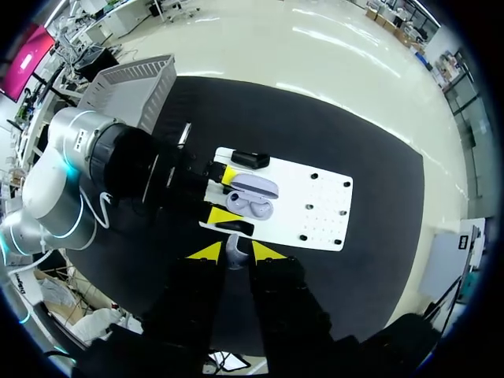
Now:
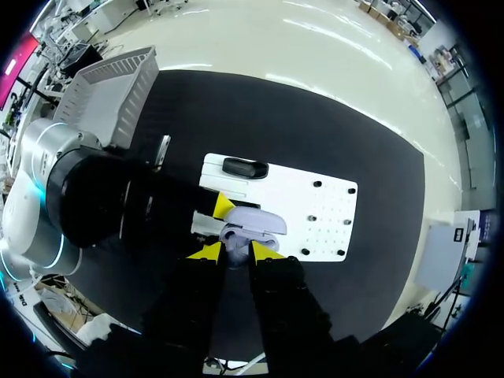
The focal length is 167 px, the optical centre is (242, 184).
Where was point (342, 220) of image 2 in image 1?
[338, 210]
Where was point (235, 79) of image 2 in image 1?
[243, 85]
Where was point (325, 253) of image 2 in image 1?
[322, 242]
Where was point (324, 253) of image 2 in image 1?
[322, 241]
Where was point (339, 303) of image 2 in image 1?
[338, 296]
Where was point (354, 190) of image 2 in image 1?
[349, 184]
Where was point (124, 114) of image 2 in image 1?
[147, 112]
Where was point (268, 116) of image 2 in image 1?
[272, 117]
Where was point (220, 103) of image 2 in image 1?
[230, 106]
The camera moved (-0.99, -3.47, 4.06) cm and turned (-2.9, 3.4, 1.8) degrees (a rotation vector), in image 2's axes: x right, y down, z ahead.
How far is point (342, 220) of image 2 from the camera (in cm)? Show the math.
In image 1: (338, 210)
Lens distortion: too large to triangulate
Depth by eye ~ 27.0 cm
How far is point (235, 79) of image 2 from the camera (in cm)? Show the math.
In image 1: (243, 85)
Lens distortion: too large to triangulate
Depth by eye ~ 30.0 cm
